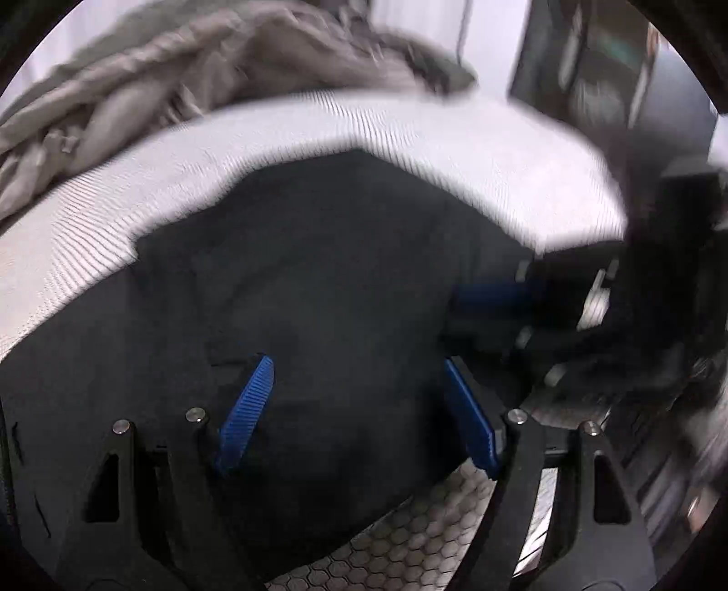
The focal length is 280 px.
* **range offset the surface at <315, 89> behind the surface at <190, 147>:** 24.0 cm
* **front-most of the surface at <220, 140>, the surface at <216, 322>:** the surface at <216, 322>
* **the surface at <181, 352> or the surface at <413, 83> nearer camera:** the surface at <181, 352>
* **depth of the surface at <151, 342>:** 14.4 cm
